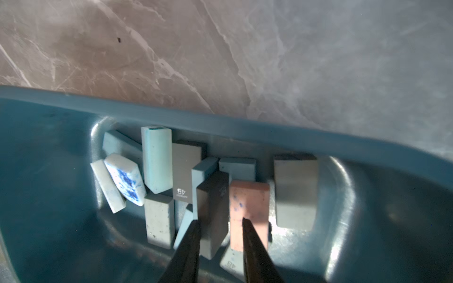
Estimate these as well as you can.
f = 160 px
1. What's the lateral misalignment of the blue-stained white eraser near <123, 168> relative to the jaws? Tell me briefly.
It's 71mm left.
2. distance from fingertips to the pink rectangular eraser near <249, 193>? Tell me briefly.
My estimate: 25mm.
3. Please estimate how far the blue-stained white eraser near <123, 168> lies ahead of the gripper tips along its pointing axis. Tell me briefly.
29mm or so.
